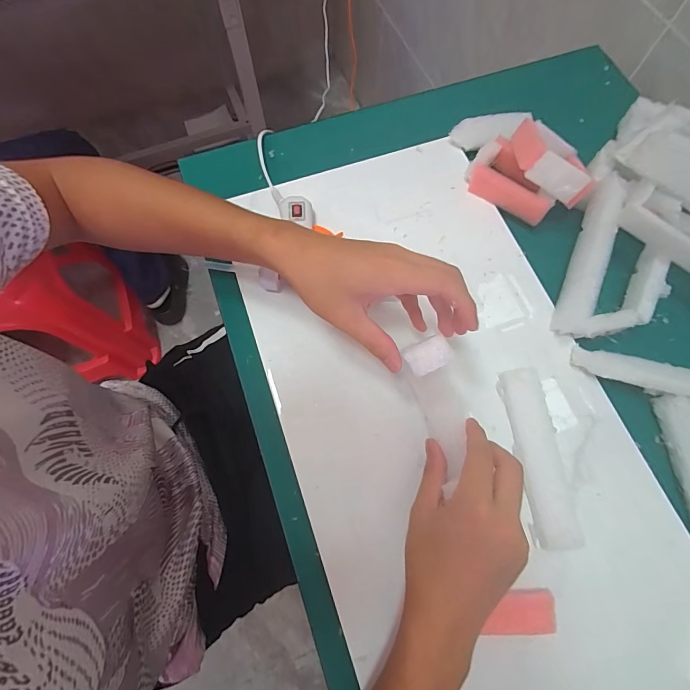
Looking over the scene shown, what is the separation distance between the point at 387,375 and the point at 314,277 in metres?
0.137

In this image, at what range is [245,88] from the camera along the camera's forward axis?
98.8 cm

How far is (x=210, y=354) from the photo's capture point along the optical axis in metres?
0.544

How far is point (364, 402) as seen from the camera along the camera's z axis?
0.361m

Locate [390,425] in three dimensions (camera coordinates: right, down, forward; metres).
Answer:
(0.043, 0.075, 0.351)

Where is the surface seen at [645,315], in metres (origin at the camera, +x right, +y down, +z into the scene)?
(0.287, -0.028, 0.360)

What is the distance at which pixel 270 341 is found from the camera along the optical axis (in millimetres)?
377

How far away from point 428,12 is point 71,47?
3.965ft

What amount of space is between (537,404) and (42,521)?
14.70 inches

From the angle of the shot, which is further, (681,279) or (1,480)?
(681,279)

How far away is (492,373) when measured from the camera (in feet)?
1.216

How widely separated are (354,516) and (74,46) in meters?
1.787

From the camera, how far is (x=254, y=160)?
18.88 inches

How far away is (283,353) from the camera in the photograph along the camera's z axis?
37.5cm

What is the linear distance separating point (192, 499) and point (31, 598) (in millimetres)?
207

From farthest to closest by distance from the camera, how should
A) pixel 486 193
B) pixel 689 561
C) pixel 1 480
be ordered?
pixel 486 193 > pixel 689 561 > pixel 1 480

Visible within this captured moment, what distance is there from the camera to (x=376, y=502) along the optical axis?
1.075 feet

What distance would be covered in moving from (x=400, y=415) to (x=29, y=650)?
282 millimetres

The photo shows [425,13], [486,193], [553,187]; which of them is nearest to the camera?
[553,187]

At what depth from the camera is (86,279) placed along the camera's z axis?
1.277m

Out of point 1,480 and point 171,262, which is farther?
point 171,262

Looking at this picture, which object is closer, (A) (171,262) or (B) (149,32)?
(A) (171,262)

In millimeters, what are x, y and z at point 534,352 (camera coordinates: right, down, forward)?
(188, 7, 374)
